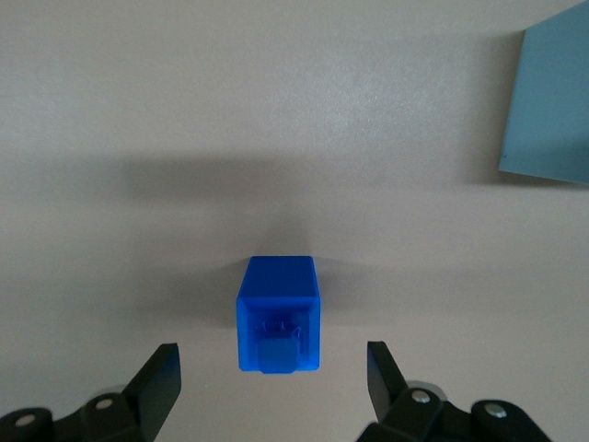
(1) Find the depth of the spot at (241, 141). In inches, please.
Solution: 9.2 inches
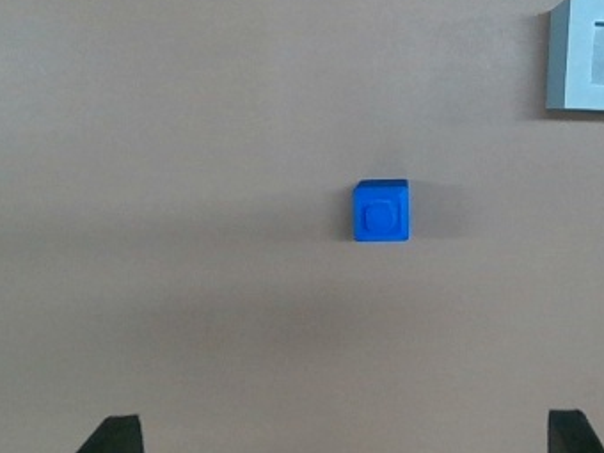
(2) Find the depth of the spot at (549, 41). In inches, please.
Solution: 23.0 inches
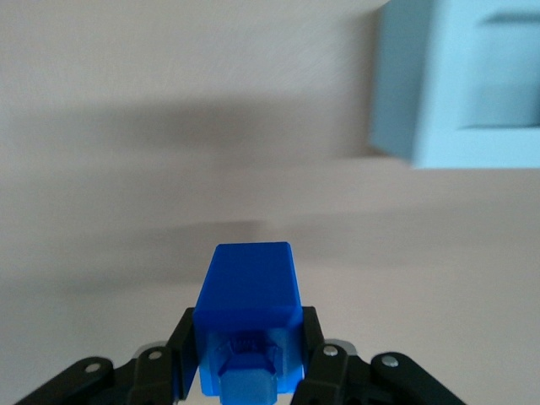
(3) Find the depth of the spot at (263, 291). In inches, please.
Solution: 5.8 inches
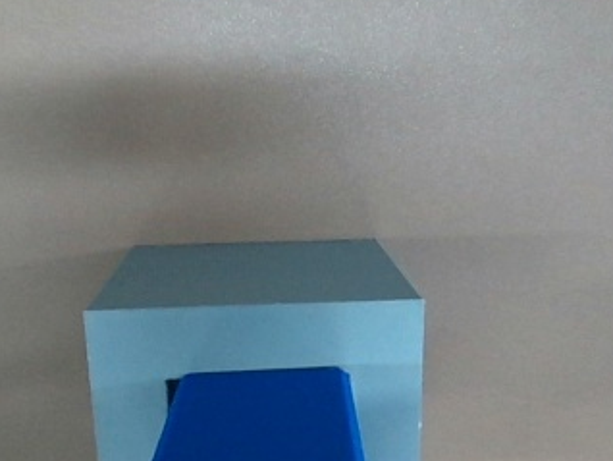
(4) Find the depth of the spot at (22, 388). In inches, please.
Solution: 10.8 inches
